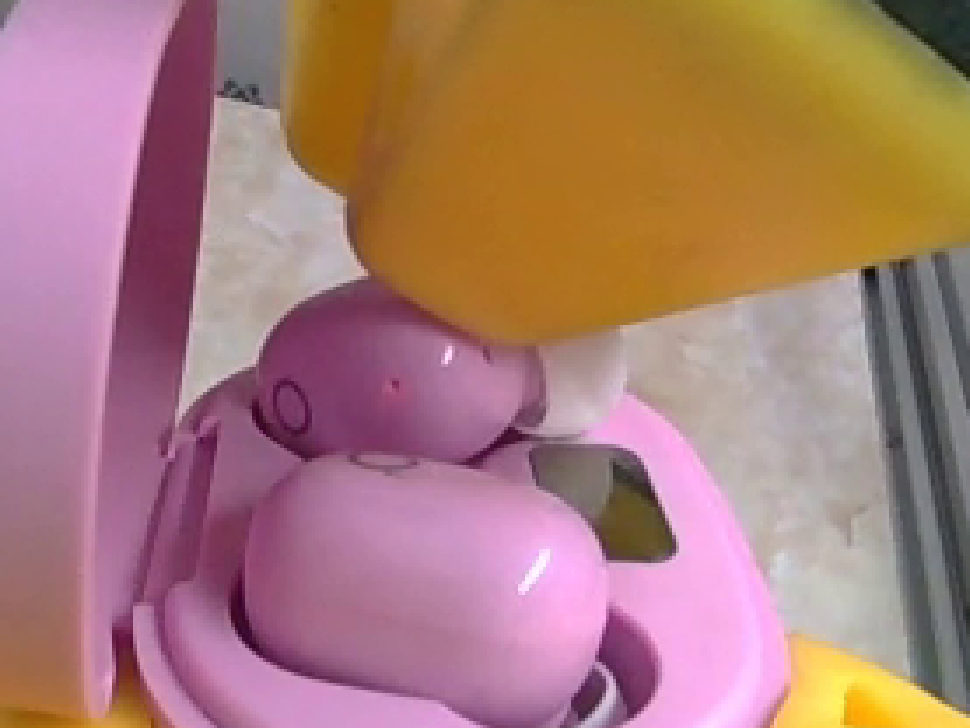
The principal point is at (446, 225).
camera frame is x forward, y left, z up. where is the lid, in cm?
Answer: (6.8, 1.9, -0.3)
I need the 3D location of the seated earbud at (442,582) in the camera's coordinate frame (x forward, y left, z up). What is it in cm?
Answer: (7.9, 0.0, -2.0)
